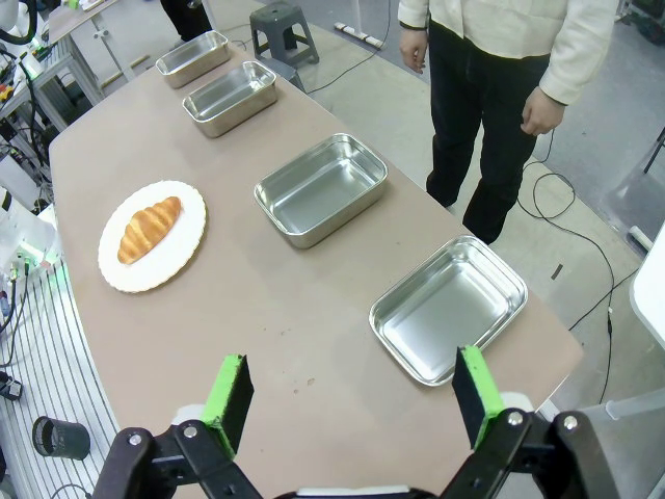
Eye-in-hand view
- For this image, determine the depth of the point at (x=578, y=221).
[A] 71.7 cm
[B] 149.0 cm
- B
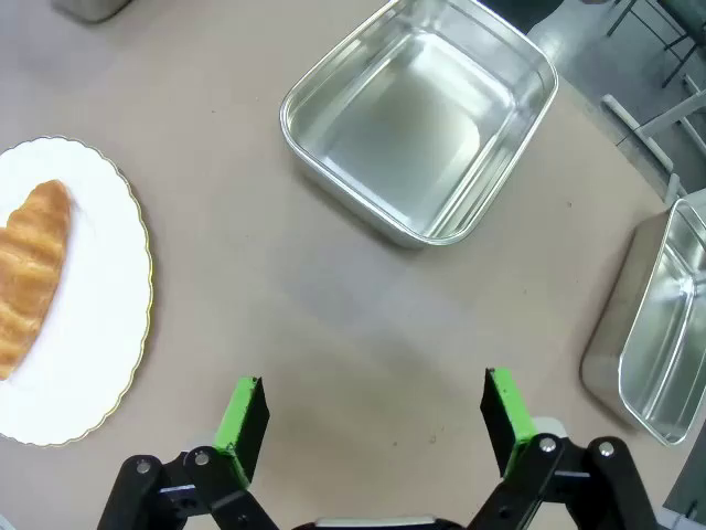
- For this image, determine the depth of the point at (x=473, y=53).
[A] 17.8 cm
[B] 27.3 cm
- B
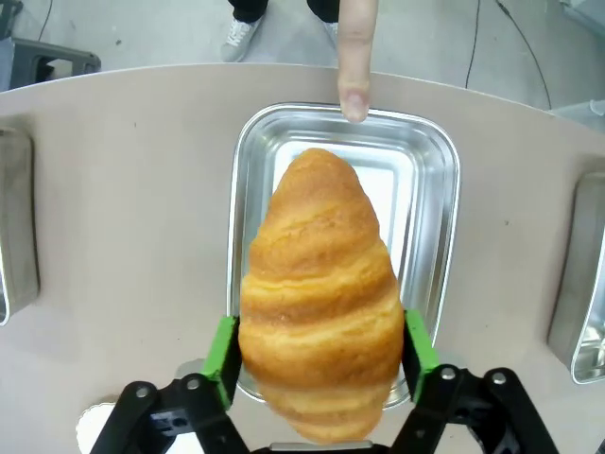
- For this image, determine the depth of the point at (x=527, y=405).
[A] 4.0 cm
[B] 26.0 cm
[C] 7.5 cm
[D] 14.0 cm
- C
